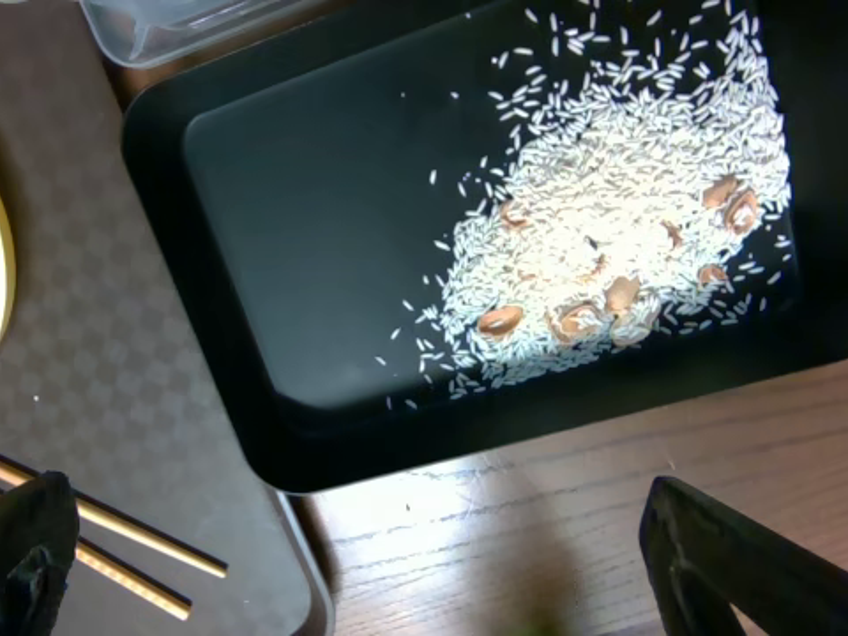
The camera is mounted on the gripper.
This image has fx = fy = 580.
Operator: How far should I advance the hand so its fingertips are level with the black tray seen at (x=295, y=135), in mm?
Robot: 198 millimetres
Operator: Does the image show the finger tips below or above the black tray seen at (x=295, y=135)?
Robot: below
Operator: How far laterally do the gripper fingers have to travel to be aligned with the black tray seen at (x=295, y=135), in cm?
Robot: 2.7 centimetres left
